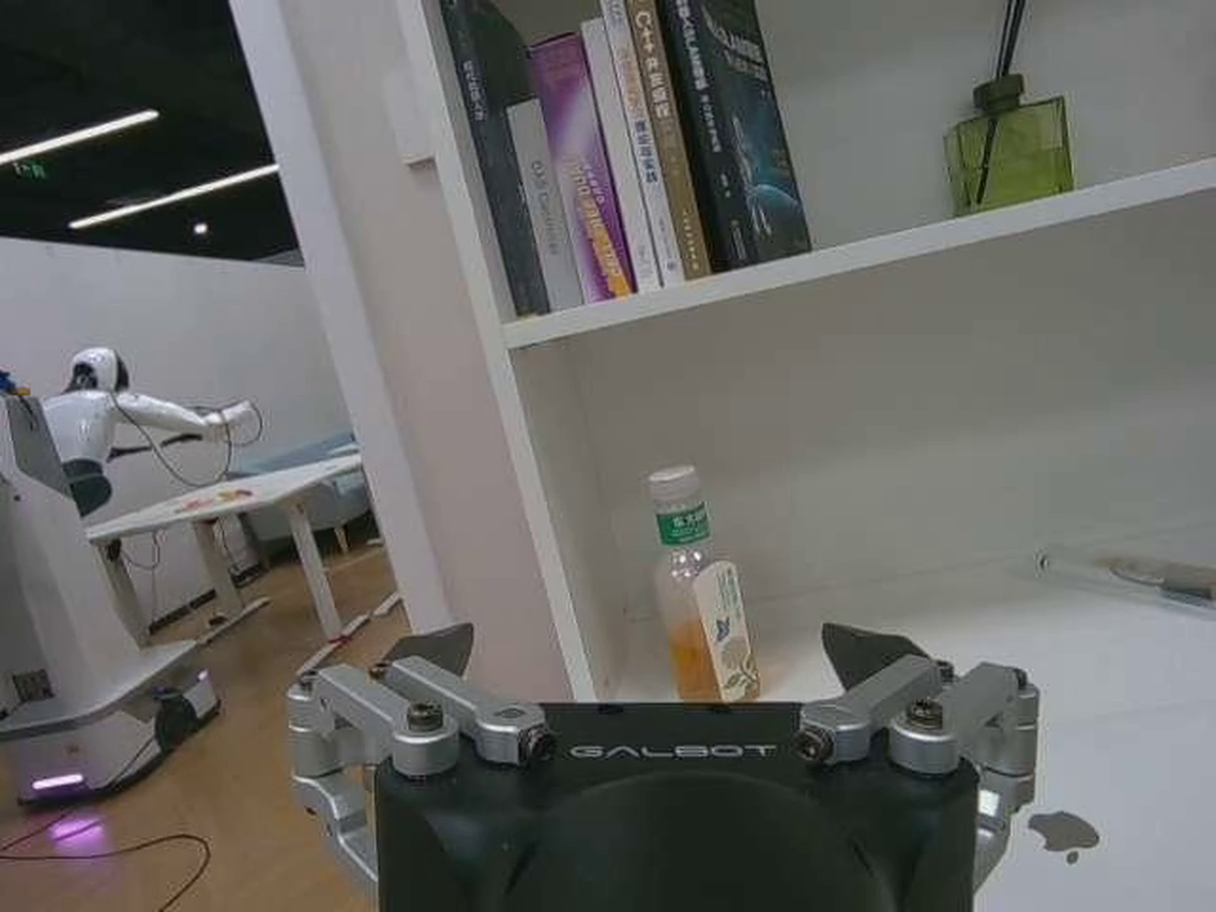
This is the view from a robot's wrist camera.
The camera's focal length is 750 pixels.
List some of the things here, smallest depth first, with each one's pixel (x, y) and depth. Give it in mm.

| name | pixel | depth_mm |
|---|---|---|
| white table | [1127, 684] | 512 |
| book | [662, 105] | 533 |
| book | [608, 103] | 555 |
| book | [662, 211] | 556 |
| book | [563, 82] | 560 |
| book | [489, 54] | 565 |
| book | [753, 206] | 571 |
| orange juice bottle | [683, 515] | 579 |
| book | [529, 135] | 579 |
| green glass diffuser bottle | [1013, 152] | 654 |
| white robot | [86, 707] | 2270 |
| white table | [287, 489] | 3063 |
| blue sofa | [341, 500] | 4837 |

